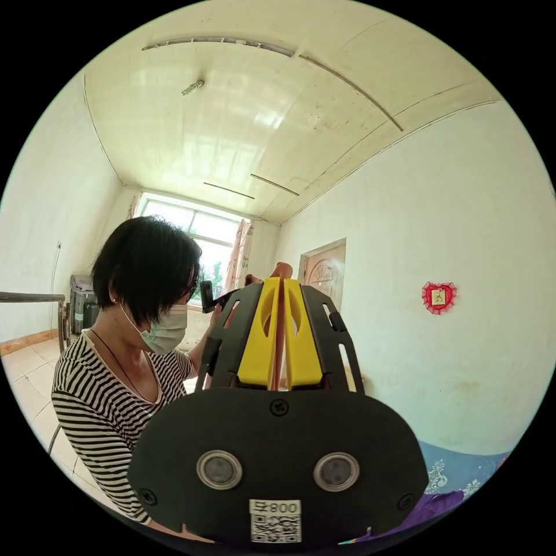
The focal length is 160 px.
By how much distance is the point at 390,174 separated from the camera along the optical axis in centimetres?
122.5

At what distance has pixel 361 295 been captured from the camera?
1.49m

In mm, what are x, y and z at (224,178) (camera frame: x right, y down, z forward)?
(-957, -1782, 2342)

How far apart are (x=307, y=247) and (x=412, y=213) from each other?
66.29 inches

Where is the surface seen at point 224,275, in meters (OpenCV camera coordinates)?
(-1.217, -0.188, 3.391)

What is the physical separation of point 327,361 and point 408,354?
4.518 feet

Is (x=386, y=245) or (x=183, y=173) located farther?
(x=183, y=173)

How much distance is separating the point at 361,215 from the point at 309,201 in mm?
1336

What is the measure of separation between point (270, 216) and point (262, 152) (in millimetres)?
1737

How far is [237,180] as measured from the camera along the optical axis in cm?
238.9

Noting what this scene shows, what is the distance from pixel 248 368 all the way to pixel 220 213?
3.94 meters

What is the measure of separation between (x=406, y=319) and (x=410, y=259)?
48.4 cm

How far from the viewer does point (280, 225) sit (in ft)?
12.26

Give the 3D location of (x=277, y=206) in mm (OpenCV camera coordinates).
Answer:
(-75, -1526, 3011)

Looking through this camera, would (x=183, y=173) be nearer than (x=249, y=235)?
Yes

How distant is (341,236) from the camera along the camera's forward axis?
1.86 meters

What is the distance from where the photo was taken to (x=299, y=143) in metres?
1.50

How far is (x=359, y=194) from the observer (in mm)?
1628

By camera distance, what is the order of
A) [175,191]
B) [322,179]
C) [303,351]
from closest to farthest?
[303,351] → [322,179] → [175,191]

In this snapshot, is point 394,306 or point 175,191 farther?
point 175,191

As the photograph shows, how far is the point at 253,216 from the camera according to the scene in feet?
11.58

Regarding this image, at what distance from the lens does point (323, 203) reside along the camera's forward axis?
7.514 ft

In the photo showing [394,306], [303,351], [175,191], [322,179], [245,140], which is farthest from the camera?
[175,191]
